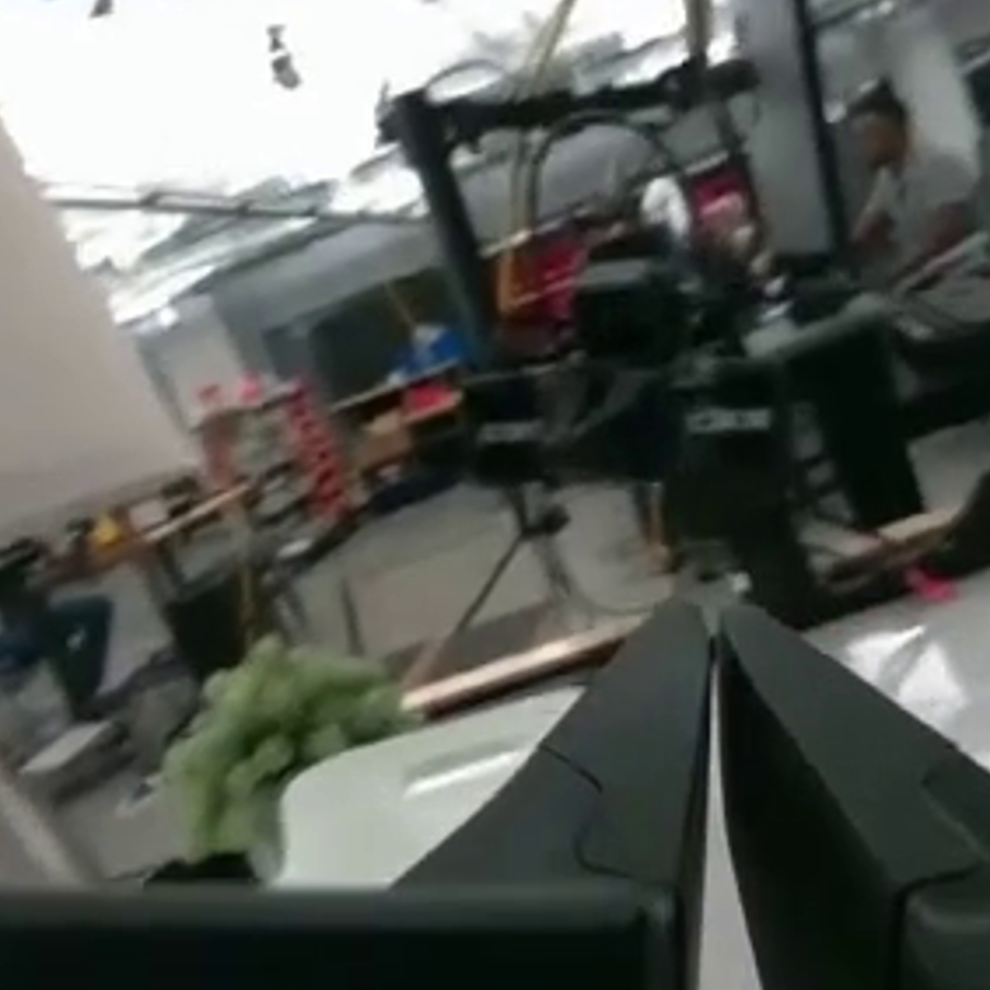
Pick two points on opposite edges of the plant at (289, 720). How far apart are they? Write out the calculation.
Physical size ≈ 13.5 cm
Edges: (178, 827), (356, 658)
Size in pixels = √((356 - 178)² + (827 - 658)²) = 245 px
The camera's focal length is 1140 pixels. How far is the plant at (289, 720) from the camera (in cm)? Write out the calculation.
Depth = focal length × physical size / size in pixels = 1140 × 13.5 / 245 = 62.8 cm
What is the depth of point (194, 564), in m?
4.12
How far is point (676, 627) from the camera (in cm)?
9.8
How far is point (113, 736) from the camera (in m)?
4.03
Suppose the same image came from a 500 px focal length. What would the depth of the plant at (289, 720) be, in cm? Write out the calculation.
Depth = focal length × physical size / size in pixels = 500 × 13.5 / 245 = 27.6 cm
